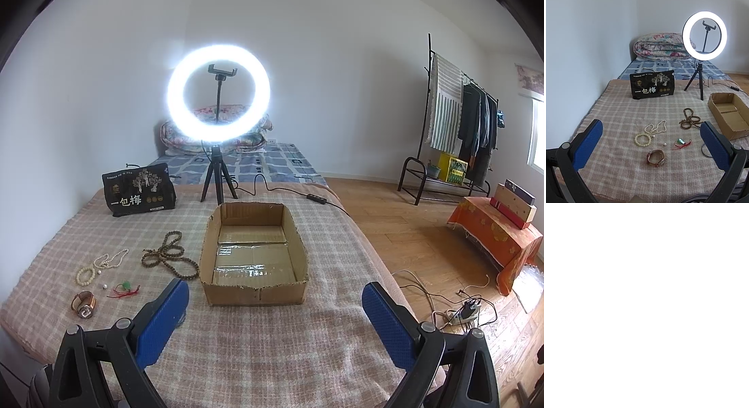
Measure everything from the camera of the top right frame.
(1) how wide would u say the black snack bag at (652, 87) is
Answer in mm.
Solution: That'd be about 141 millimeters.
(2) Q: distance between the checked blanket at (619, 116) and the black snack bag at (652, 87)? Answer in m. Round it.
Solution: That's roughly 0.23 meters.
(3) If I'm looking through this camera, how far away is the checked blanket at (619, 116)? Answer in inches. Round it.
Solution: Depth: 20 inches.
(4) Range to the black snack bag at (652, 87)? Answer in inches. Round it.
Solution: Roughly 25 inches from the viewpoint.
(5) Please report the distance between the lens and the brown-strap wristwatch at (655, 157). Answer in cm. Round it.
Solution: It's 33 centimeters away.
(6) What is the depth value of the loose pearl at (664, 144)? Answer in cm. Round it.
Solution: Depth: 37 centimeters.
